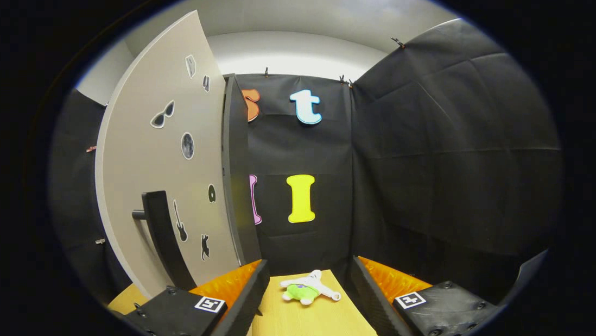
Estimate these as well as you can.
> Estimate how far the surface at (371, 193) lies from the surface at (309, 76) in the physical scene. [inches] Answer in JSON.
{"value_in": 39.3}
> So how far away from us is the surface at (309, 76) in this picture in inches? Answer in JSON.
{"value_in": 43.6}
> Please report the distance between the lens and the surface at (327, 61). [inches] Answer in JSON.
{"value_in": 45.7}
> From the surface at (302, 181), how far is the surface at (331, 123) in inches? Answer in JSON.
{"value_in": 18.6}
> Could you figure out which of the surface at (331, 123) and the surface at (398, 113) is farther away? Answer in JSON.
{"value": "surface at (331, 123)"}
